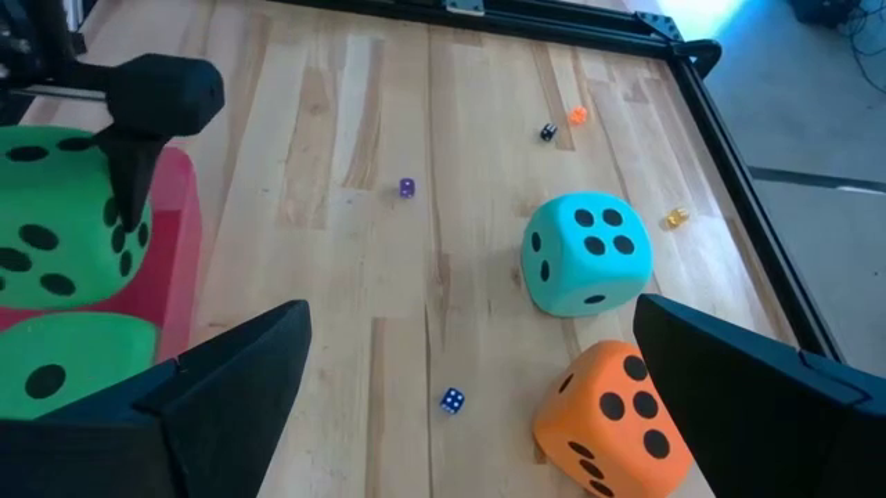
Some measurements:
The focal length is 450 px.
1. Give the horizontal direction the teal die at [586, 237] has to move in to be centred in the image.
Left
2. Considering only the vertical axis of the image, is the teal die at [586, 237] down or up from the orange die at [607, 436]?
Up
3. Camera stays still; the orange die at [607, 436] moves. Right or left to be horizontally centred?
Left
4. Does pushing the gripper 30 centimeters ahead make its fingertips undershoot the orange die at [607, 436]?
No
